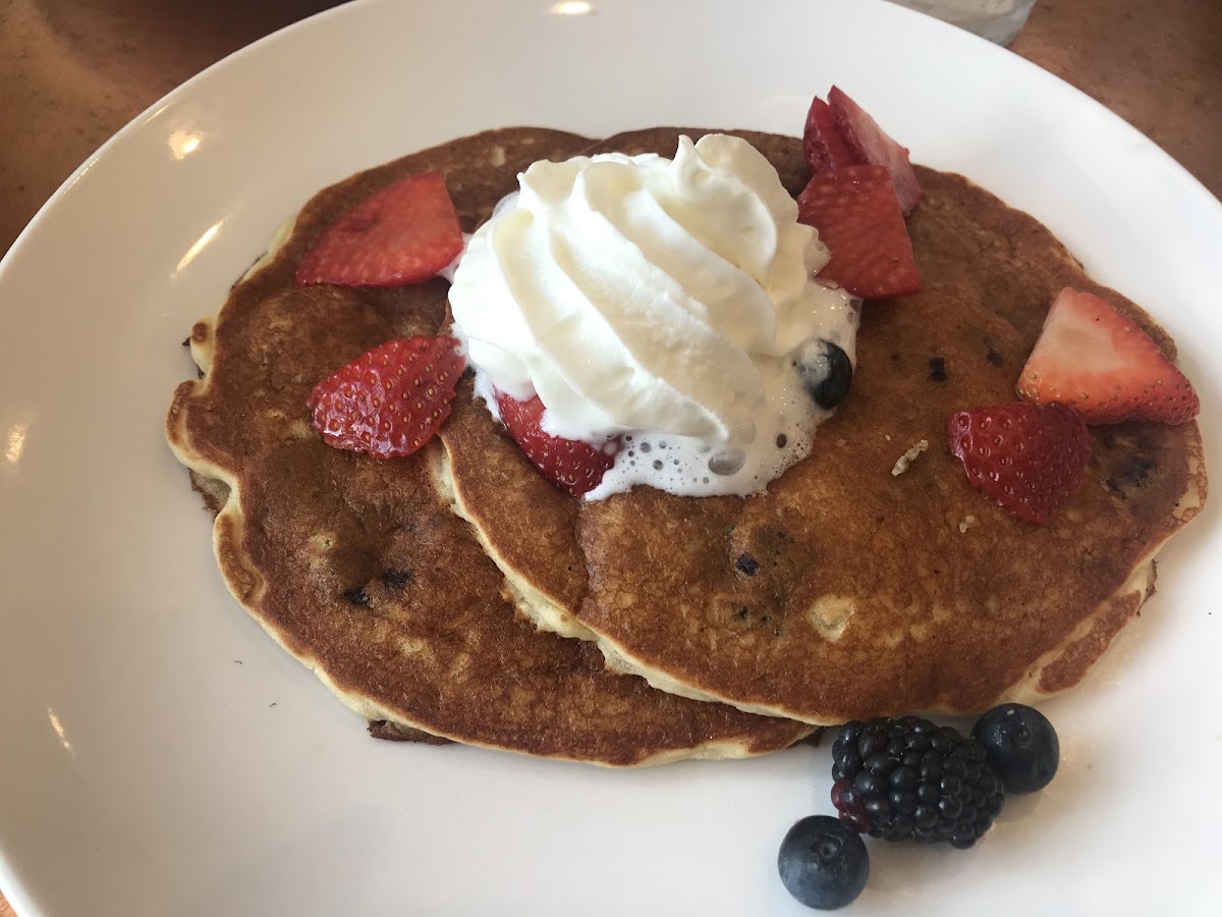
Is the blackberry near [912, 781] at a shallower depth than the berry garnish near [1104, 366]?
Yes
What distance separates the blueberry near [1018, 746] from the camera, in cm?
Somewhere near 18.9 centimetres.
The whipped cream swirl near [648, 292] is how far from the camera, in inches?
Around 7.6 inches.
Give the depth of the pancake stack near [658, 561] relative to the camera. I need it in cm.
The depth is 19.6 centimetres.
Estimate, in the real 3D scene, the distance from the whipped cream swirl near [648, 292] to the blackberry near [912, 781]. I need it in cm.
Straight line: 8.6 centimetres.
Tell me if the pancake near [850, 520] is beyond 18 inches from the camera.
No
